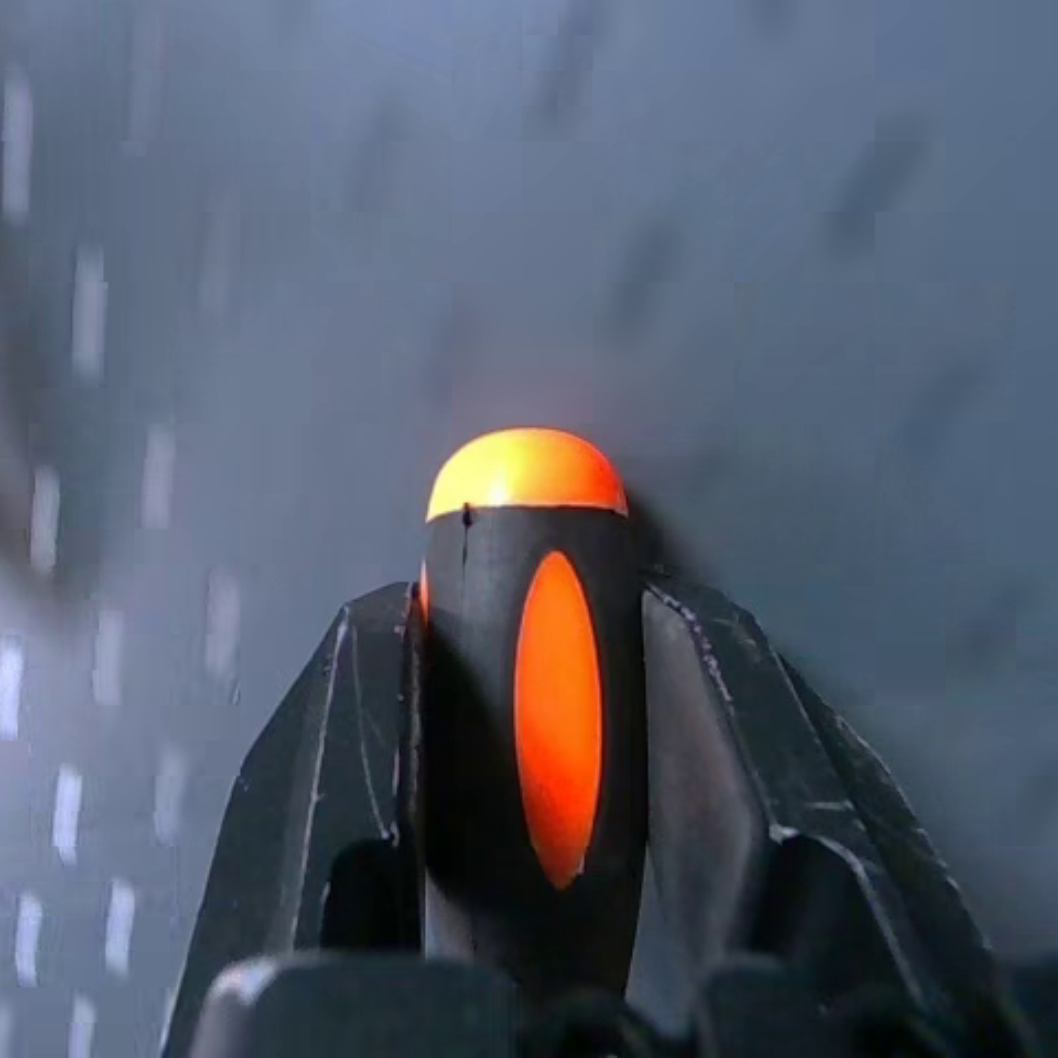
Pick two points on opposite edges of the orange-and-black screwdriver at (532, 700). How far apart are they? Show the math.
Physical size ≈ 6.1 cm
Opposite edges: (528, 430), (538, 994)
Apparent size = √((538 - 528)² + (994 - 430)²) = 564 px
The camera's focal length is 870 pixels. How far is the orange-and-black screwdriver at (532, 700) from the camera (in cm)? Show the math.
Distance from the camera = focal length × physical size / apparent size = 870 × 6.1 / 564 = 9.4 cm
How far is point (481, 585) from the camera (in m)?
0.094
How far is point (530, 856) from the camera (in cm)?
8.4
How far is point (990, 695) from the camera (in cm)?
10.9
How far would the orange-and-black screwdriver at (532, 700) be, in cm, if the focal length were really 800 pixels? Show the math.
Distance from the camera = focal length × physical size / apparent size = 800 × 6.1 / 564 = 8.7 cm
